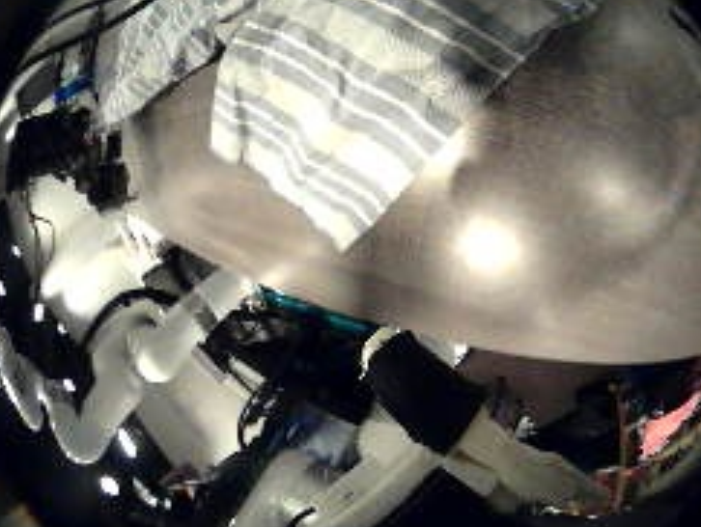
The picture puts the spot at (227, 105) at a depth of 13.7 cm.
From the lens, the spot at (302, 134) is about 14.0 cm away.
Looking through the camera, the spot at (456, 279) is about 16.5 cm away.
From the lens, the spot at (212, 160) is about 21.5 cm away.
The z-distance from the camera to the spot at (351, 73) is 10.0 cm.
